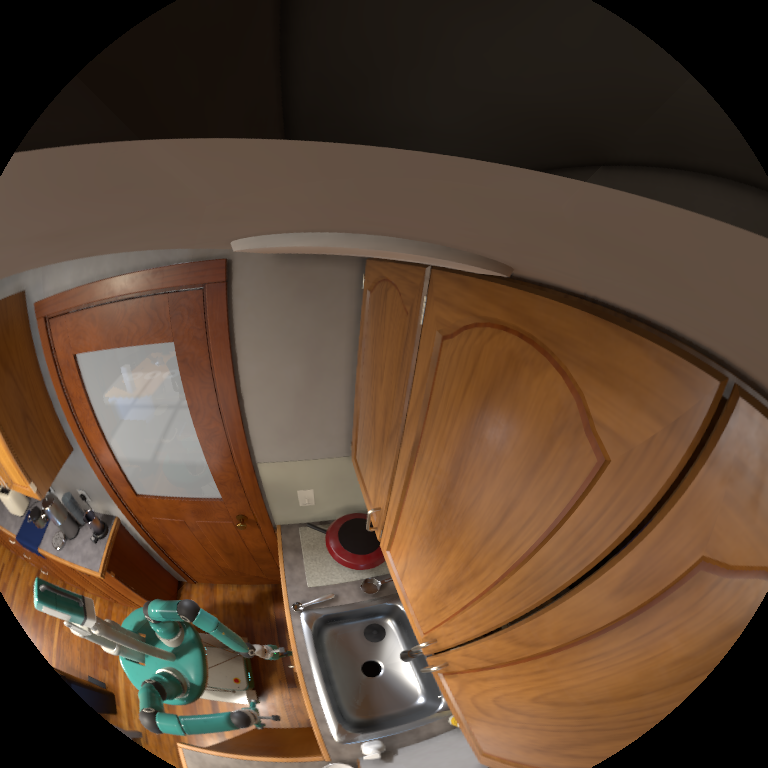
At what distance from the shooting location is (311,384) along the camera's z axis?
83.3 centimetres

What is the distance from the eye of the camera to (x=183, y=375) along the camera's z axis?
0.673 metres

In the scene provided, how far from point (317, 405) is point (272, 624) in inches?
67.69

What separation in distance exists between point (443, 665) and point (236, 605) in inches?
73.03

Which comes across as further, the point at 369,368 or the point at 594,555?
the point at 369,368

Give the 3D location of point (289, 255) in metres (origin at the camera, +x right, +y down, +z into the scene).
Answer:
(-0.259, -0.352, 0.629)

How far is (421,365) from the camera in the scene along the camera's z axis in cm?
40.6

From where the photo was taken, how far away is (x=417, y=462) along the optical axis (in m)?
0.439

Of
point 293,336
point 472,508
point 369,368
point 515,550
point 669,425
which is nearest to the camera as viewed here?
point 669,425

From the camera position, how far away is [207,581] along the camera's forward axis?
126.9 centimetres

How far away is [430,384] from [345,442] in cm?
67.5

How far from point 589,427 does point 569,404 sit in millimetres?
25

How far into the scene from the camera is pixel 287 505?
106.4 centimetres

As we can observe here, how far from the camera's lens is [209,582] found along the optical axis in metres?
1.281

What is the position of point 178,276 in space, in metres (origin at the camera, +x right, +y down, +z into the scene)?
(-0.567, -0.297, 0.527)

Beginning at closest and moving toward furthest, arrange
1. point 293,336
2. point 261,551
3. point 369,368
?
point 369,368, point 293,336, point 261,551

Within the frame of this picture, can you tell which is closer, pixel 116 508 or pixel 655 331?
pixel 655 331

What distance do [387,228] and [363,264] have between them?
2.358 feet

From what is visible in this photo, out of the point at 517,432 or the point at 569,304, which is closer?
the point at 569,304

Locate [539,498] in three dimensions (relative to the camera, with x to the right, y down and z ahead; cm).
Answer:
(13.7, 10.1, 18.9)

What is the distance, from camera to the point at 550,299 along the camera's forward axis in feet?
0.572

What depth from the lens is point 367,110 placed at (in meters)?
0.299

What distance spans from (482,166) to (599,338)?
7.41 inches
